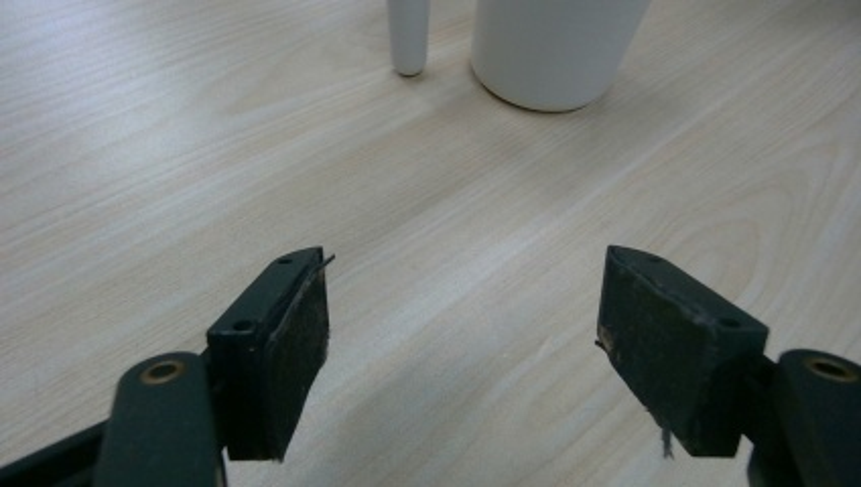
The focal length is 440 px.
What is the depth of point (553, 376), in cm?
13.8
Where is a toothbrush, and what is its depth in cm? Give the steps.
Pixel: (407, 39)
Endpoints: (390, 38), (427, 38)
Span in the image = 427 - 390 = 37 px
Physical span ≈ 1.7 cm
Distance = focal length · physical span / span in the image = 440 · 1.7 / 37 = 20.2 cm
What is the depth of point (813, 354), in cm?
6.5
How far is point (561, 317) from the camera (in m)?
0.149
